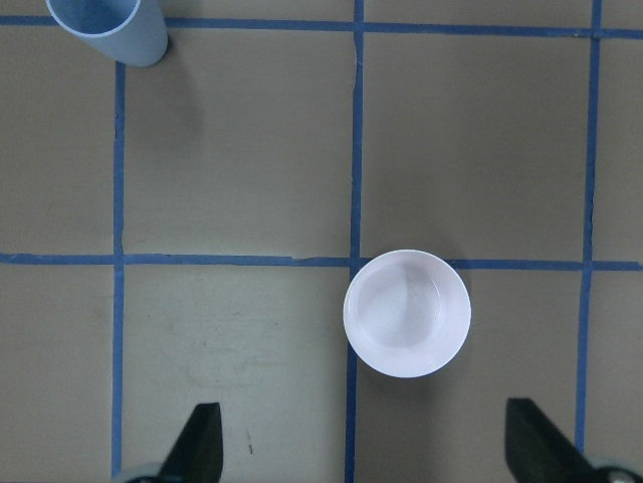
side offset from the jaws to the pink bowl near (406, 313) (meters; positive means left)	-0.07
the pink bowl forward offset from the gripper tips along the tool axis (meters)	0.31
